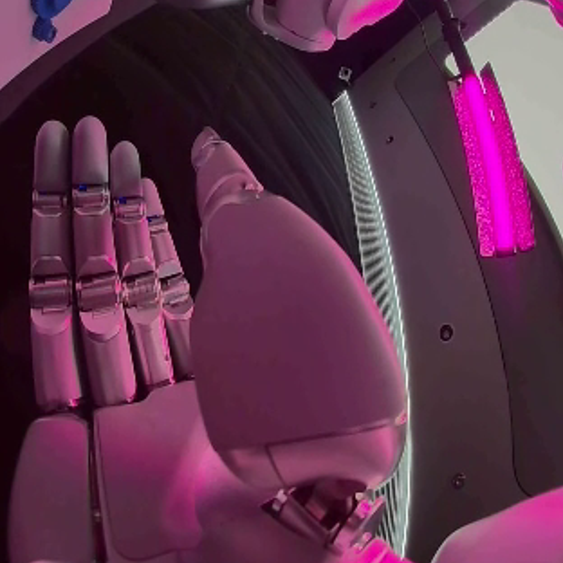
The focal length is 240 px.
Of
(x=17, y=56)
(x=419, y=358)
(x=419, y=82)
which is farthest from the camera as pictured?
(x=419, y=82)

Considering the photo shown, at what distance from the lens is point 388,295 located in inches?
64.35

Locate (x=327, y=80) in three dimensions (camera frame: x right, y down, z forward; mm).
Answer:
(689, -1979, 2680)

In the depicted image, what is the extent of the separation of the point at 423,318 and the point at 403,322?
13.1 cm

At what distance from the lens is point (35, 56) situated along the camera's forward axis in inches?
4.82

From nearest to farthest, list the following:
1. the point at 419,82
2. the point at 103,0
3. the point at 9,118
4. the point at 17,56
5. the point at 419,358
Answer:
the point at 17,56, the point at 9,118, the point at 103,0, the point at 419,358, the point at 419,82

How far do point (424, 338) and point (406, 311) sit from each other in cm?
18.8

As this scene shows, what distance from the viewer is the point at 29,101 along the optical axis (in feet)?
0.534

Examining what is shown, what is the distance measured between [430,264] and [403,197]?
50.2cm

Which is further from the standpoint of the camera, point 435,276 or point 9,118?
point 435,276

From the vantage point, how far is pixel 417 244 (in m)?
1.611

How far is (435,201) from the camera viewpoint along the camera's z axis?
1575 mm

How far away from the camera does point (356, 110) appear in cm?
247.8

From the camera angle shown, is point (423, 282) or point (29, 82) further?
point (423, 282)

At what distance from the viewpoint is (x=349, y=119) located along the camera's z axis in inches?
99.58

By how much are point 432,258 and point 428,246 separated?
0.080 metres

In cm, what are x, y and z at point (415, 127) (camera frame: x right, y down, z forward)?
(121.1, -98.0, 181.2)

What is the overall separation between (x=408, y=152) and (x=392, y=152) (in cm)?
16.6

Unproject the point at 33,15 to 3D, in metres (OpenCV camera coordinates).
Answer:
(-0.218, -0.198, 0.084)

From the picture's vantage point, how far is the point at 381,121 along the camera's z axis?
7.024 feet

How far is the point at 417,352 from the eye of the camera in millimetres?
1421

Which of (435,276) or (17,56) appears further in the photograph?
(435,276)

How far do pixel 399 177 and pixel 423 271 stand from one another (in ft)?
2.238
